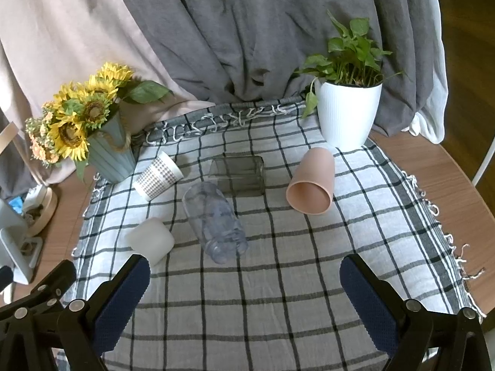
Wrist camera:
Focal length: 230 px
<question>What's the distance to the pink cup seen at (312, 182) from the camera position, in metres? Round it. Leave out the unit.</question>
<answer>0.33</answer>
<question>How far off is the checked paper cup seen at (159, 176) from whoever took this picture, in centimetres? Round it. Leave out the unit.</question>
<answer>44</answer>
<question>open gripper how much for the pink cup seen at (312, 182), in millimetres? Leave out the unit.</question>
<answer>68</answer>
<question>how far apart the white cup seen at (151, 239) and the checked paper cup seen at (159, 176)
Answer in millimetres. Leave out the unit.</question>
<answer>151</answer>
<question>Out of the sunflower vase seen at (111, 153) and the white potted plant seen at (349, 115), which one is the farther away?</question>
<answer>sunflower vase</answer>
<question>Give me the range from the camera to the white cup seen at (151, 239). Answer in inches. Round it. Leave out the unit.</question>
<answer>13</answer>
